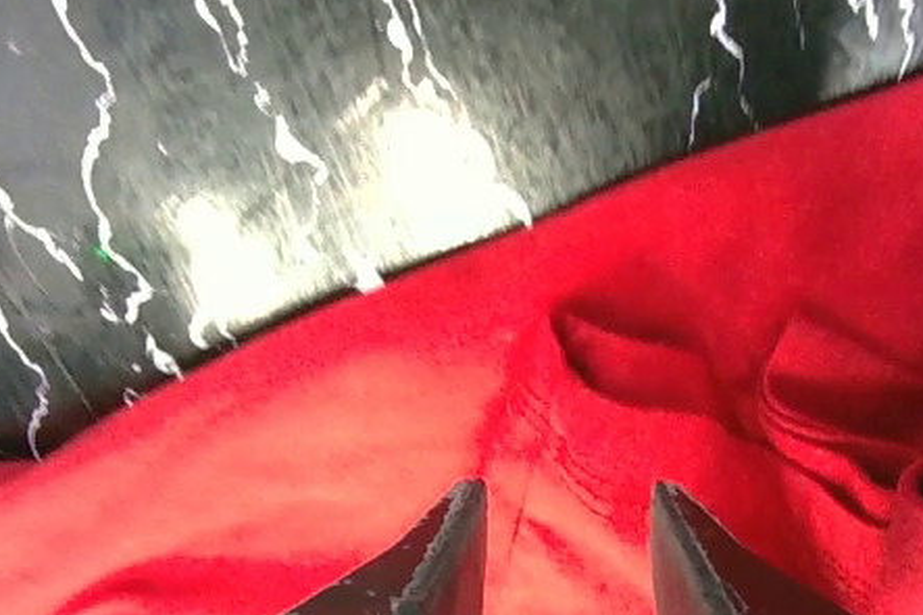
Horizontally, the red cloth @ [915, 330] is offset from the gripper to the right.
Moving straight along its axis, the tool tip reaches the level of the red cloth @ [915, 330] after 3.8 centimeters.
